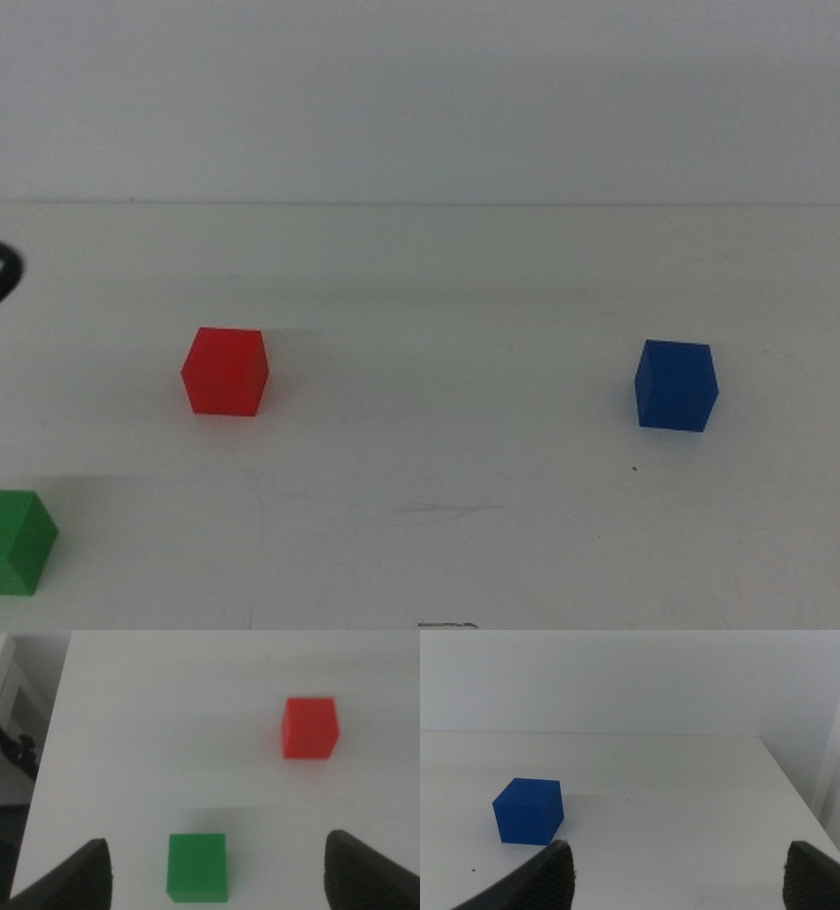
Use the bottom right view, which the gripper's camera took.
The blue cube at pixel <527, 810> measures 7.6 centimeters across.
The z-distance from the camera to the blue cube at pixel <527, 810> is 35.1 centimeters.
